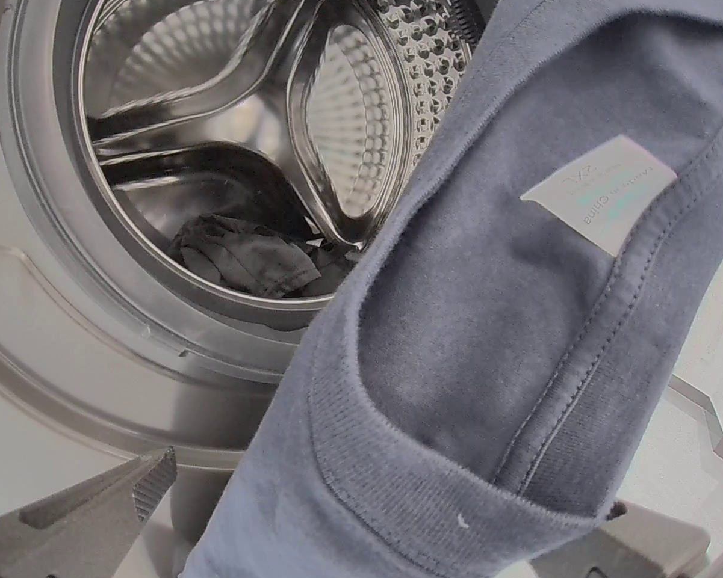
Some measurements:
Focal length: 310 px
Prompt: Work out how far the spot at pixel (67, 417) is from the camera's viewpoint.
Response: 0.096m

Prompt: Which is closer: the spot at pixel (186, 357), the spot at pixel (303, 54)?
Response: the spot at pixel (186, 357)

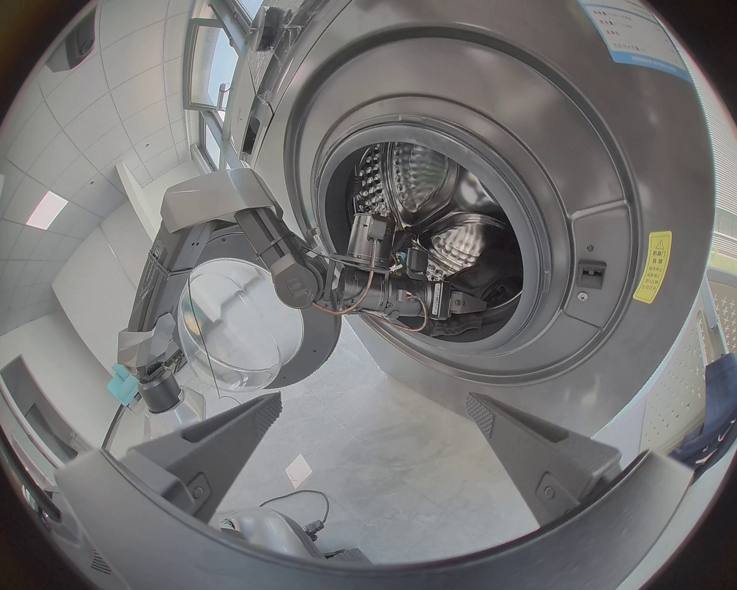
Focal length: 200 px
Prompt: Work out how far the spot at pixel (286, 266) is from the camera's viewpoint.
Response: 0.214m

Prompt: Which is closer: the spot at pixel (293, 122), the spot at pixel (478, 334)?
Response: the spot at pixel (293, 122)

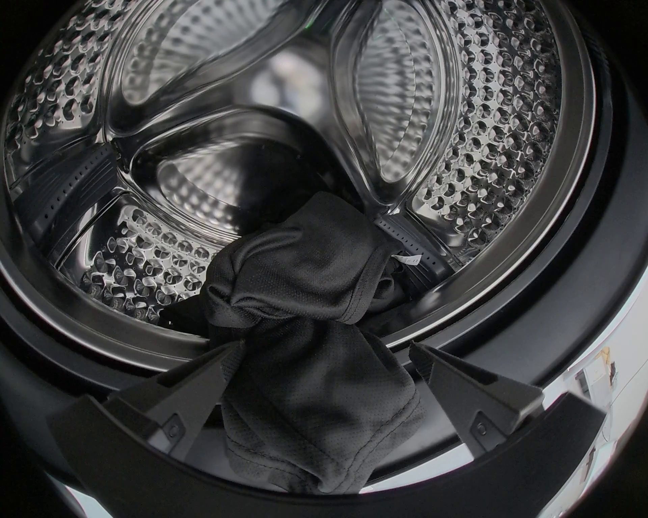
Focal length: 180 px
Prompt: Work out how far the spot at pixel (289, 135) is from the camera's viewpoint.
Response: 0.181m

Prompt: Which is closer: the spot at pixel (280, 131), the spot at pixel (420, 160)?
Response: the spot at pixel (280, 131)

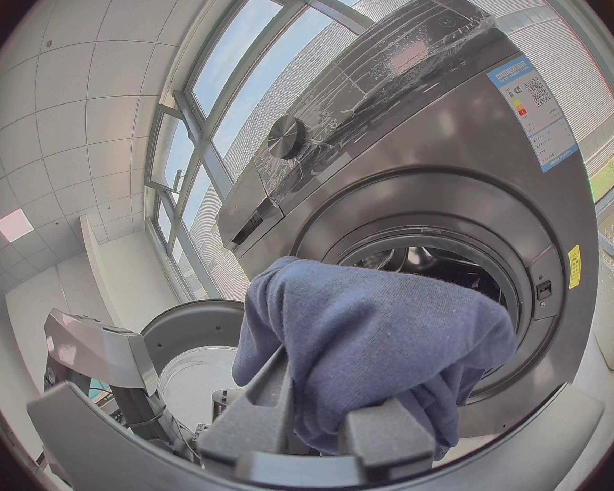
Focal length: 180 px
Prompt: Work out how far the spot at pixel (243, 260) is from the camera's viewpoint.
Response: 0.390m

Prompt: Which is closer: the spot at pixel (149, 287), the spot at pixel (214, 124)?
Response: the spot at pixel (214, 124)

